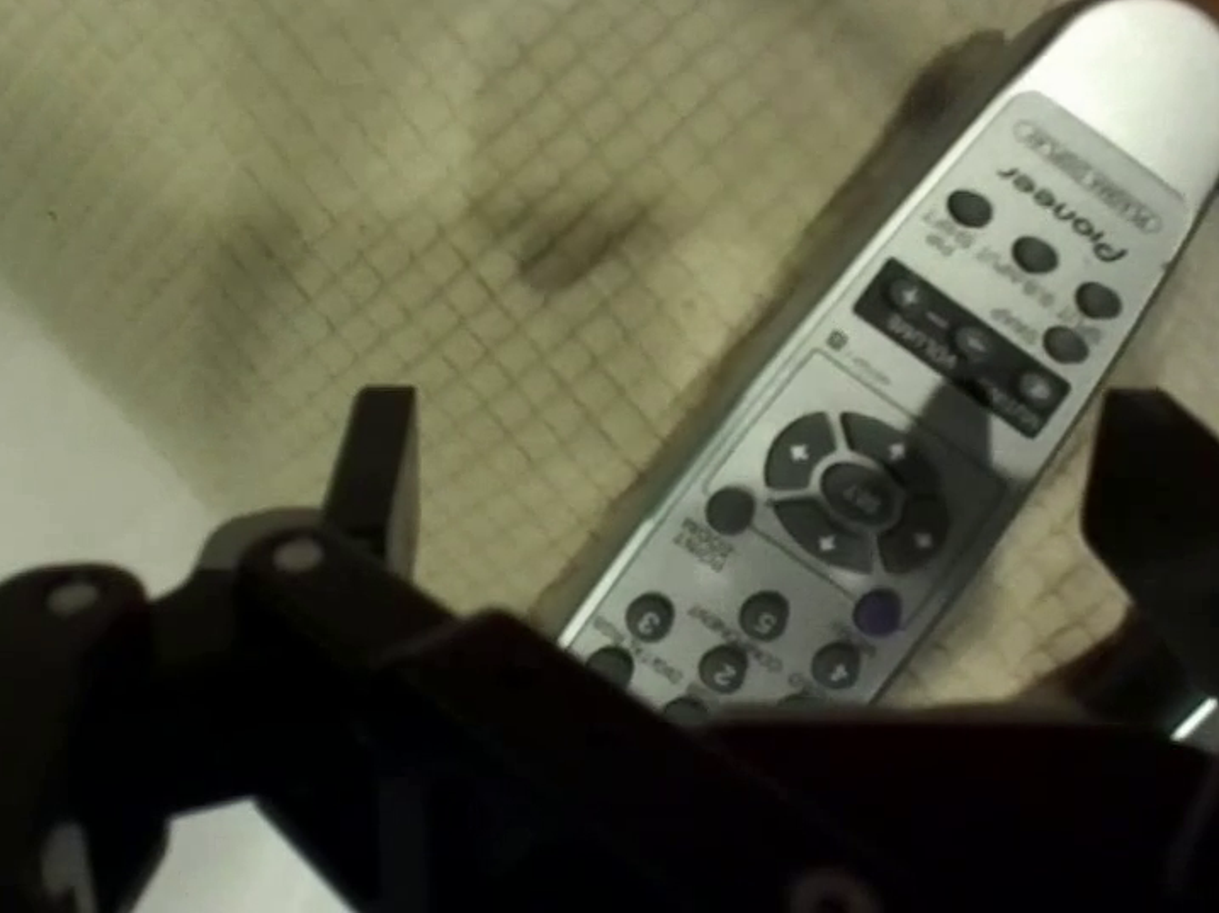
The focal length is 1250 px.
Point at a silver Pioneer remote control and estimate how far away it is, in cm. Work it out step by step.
Position in the image: (910, 403)
Edge pixels: (825, 284), (1047, 465)
Size in pixels = √((1047 - 825)² + (465 - 284)²) = 286 px
True size ≈ 4.3 cm
Distance = focal length × true size / size in pixels = 1250 × 4.3 / 286 = 18.8 cm
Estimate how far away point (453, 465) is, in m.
0.219
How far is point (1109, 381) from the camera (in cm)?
20.6
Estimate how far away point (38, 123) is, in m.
0.226
